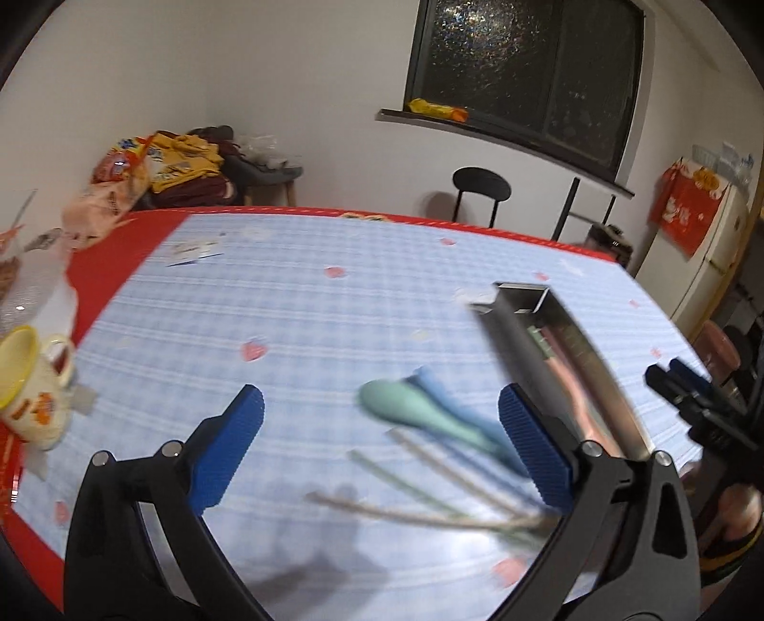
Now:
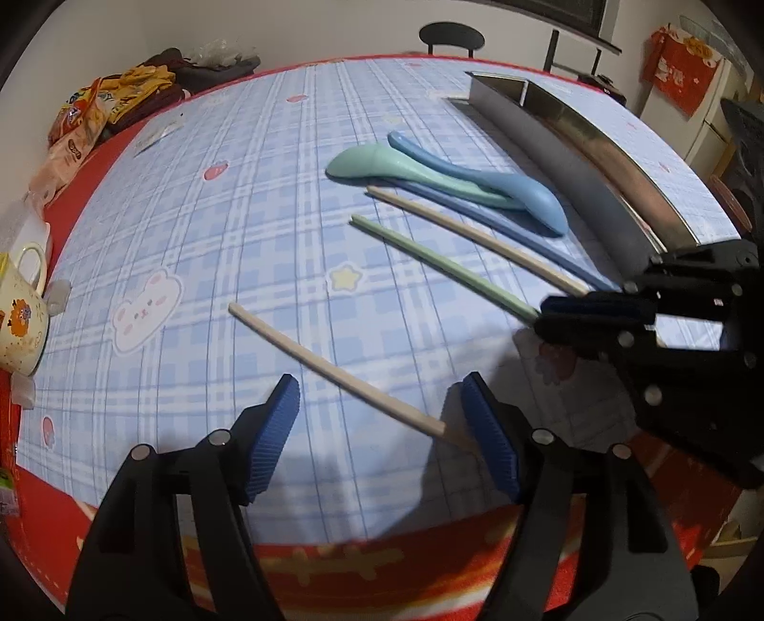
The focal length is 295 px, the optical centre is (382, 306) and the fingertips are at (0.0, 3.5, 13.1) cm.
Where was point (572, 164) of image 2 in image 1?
[564, 395]
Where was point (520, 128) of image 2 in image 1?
[529, 357]
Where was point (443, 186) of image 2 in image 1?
[453, 434]
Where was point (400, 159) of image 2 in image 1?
[424, 407]
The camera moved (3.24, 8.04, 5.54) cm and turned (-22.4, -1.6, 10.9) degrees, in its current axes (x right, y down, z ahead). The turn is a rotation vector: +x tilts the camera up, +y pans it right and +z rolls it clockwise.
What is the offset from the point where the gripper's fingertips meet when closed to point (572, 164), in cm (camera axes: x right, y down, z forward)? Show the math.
Match in image 1: (564, 395)
Lens distortion: too large to triangulate
Depth: about 16.6 cm
Right of the camera: about 14.2 cm
Down from the camera: about -10.6 cm
Offset = (right, down, depth) - fingertips = (14.2, -10.6, 16.6) - (0.0, 3.5, 13.1) = (14.2, -14.1, 3.5) cm
Would the fingertips close on that exact spot? no
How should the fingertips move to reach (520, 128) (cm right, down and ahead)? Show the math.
Match in image 1: (529, 357)
Lens distortion: too large to triangulate
Depth: about 21.0 cm
Right of the camera: about 12.6 cm
Down from the camera: about -16.2 cm
Offset = (right, down, depth) - fingertips = (12.6, -16.2, 21.0) - (0.0, 3.5, 13.1) = (12.6, -19.7, 7.9) cm
Would the fingertips close on that exact spot? no
